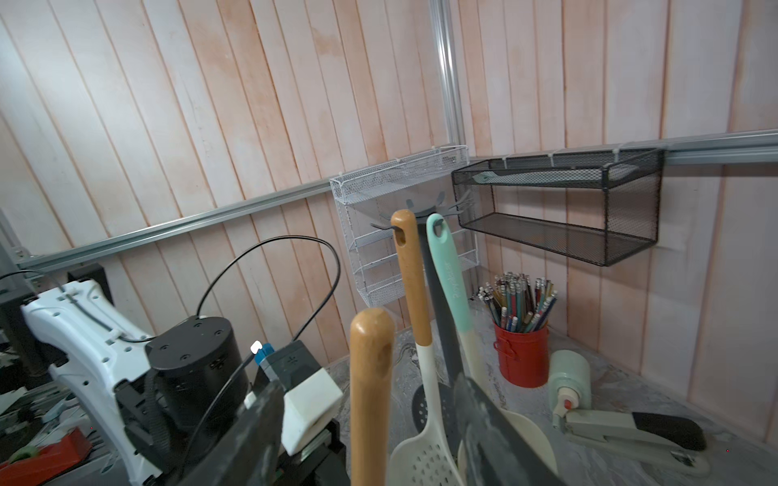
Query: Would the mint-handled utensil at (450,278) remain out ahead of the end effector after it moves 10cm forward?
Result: yep
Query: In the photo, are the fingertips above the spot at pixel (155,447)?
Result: yep
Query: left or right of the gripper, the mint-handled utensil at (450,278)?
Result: right
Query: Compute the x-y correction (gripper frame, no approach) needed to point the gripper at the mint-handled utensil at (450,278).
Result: right 6.5cm; down 4.5cm
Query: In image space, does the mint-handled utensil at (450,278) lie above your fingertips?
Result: yep
